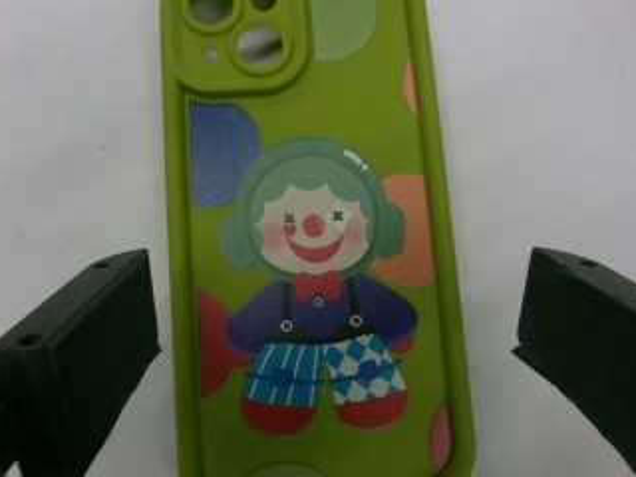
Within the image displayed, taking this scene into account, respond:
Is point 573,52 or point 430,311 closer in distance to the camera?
point 430,311

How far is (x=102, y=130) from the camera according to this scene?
12.9cm

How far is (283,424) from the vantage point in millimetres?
111

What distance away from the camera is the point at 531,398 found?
0.127 m

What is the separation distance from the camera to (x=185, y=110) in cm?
12.1

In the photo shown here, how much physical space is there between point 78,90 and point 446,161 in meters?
0.116

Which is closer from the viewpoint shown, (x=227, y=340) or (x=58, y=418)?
(x=58, y=418)

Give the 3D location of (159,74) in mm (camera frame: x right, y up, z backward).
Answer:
(-49, 51, -133)

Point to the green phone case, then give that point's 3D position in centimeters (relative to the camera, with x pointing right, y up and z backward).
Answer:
(315, 239), at (-0.1, 0.0, -11.6)

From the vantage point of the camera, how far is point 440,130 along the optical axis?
0.124m

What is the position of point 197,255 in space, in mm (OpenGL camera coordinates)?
(-33, -5, -116)

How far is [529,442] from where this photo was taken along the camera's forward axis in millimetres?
125

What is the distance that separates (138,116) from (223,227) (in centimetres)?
4.8

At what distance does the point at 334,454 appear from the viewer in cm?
11.1

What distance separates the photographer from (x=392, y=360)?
11.4 centimetres

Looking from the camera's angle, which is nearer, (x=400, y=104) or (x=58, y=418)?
(x=58, y=418)

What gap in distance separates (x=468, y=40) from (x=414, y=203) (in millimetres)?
63

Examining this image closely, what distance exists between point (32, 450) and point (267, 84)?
0.098 meters
